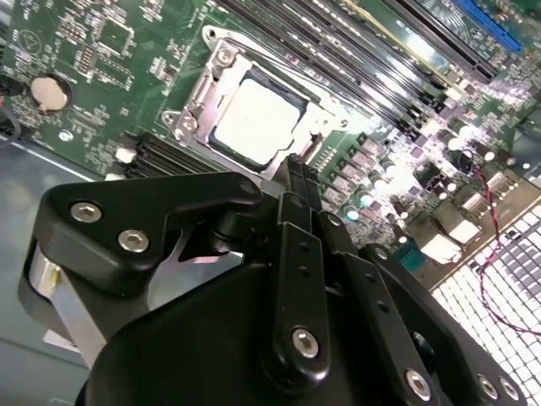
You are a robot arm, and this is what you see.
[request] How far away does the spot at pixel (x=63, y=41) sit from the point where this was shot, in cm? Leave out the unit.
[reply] 18.7
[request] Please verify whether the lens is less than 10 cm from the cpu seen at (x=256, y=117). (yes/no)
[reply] No.
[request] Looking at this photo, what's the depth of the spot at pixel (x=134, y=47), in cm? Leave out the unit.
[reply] 18.9
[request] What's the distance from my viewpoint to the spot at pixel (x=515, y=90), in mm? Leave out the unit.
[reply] 200
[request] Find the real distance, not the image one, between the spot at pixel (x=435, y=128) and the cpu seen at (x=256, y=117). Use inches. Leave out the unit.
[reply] 4.1
